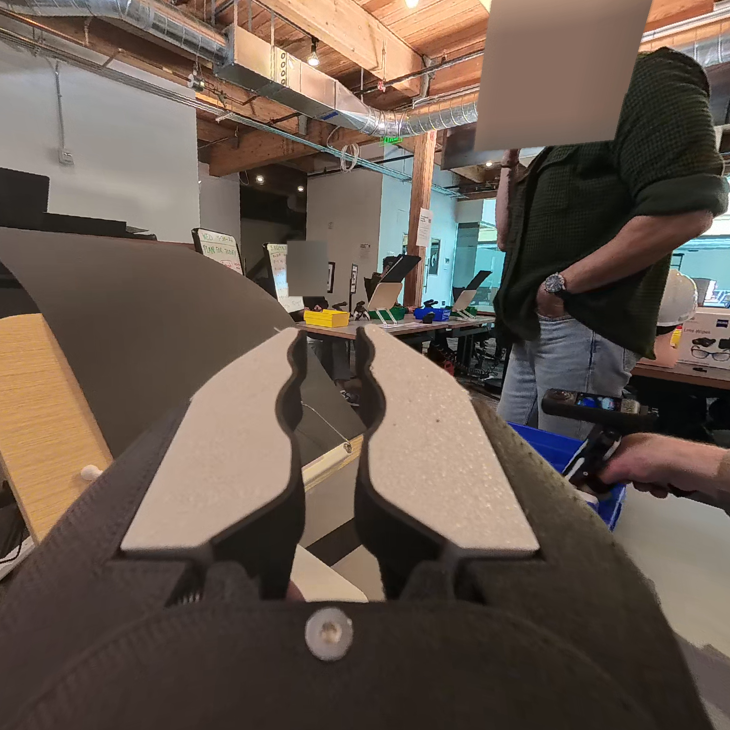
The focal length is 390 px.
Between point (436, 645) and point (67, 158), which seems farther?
point (67, 158)

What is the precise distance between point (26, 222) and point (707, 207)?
1910mm

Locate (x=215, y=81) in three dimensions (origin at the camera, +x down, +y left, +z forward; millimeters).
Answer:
(-2685, 1446, 3574)

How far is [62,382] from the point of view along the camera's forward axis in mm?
274

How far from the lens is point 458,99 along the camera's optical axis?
3.970 metres

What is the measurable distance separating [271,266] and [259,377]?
67.13 inches

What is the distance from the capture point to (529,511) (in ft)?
0.233

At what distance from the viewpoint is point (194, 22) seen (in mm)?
2656

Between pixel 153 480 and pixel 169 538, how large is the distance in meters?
0.014

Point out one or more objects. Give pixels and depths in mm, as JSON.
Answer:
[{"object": "pale tabletop", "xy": [697, 602], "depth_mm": 494}, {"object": "green shirt", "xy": [612, 220], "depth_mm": 970}, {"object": "curved grey backdrop sheet", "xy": [149, 300], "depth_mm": 392}]

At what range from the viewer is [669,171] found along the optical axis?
0.840 metres

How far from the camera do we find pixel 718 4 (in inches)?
118.05

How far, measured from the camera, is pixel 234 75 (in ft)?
9.976

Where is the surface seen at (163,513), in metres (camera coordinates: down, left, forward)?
(0.026, 0.035, 0.065)

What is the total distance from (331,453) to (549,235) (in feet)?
3.094

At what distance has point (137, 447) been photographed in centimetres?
7.7

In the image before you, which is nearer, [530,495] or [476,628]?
[476,628]

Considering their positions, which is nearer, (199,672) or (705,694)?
(199,672)
